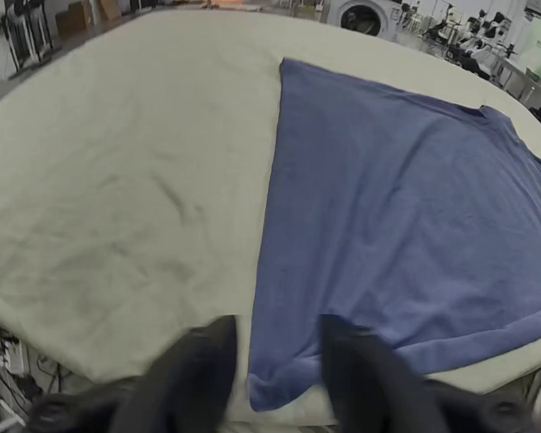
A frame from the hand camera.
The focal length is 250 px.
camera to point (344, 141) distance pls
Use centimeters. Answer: About 28.1cm
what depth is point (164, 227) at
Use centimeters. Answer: About 18.5cm
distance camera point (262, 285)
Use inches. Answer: About 6.7in
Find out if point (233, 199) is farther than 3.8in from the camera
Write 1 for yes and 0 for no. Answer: 1
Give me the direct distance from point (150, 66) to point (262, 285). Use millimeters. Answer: About 421mm
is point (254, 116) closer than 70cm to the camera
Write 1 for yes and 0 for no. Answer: 1
